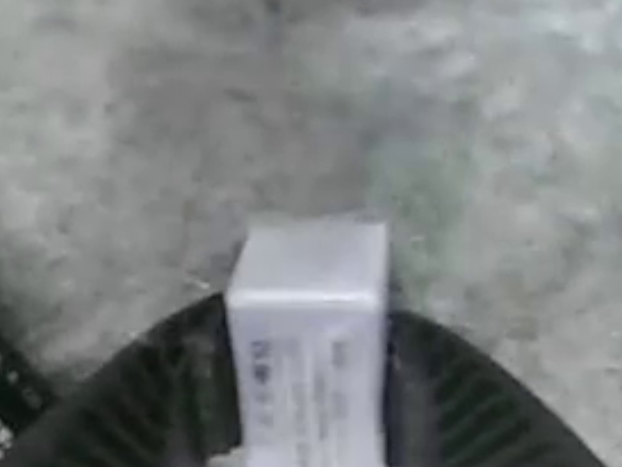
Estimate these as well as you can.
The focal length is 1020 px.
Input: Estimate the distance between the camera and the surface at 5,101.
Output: 11.7 cm.
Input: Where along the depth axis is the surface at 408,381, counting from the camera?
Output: 11.6 cm.
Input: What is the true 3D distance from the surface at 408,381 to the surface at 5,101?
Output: 5.5 cm.
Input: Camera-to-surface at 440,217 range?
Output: 11.9 cm.
